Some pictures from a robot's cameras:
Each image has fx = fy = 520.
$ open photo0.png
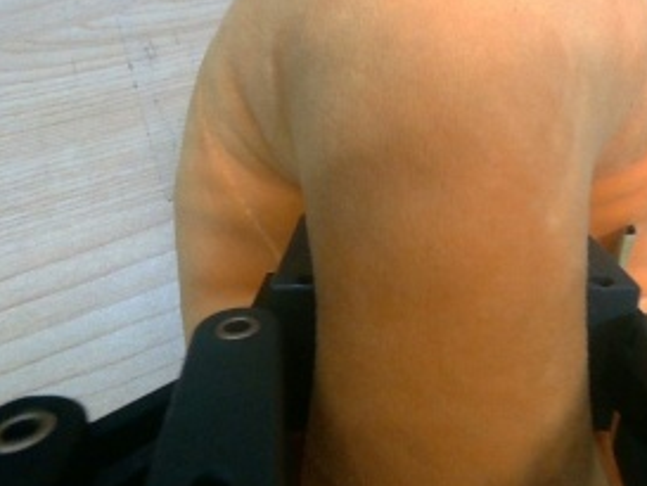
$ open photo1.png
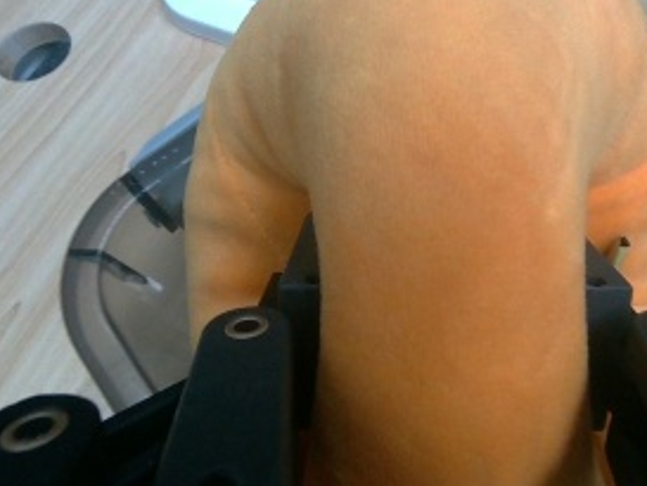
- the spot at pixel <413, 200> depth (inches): 2.7
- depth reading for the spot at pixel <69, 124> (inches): 12.9
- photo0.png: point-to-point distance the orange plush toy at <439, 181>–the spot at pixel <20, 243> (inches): 6.6
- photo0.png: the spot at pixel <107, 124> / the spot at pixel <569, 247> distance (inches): 7.1
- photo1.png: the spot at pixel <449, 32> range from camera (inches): 2.6
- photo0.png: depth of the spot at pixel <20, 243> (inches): 7.3
